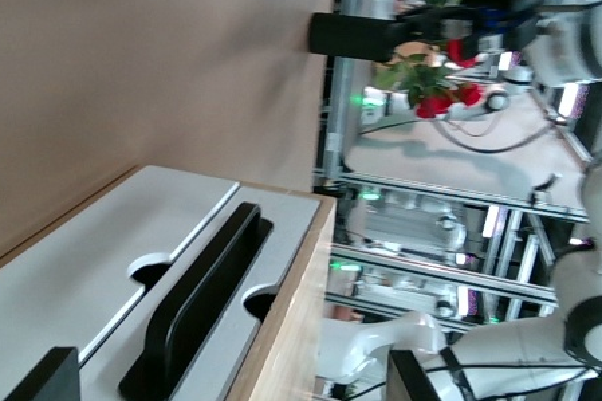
How far is the handle from where the picture was taken?
=> 31.1 centimeters
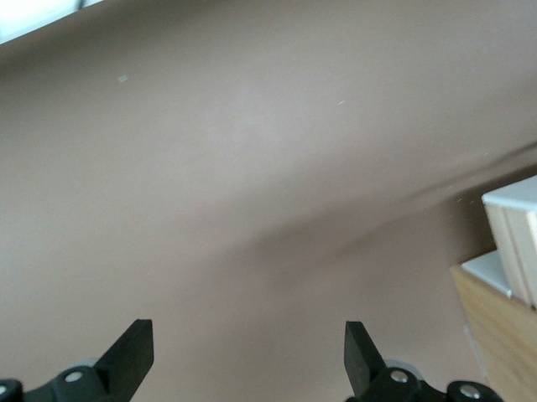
How far is the drawer located at column 517, row 244 from where the picture was taken?
=> 36.4 centimeters
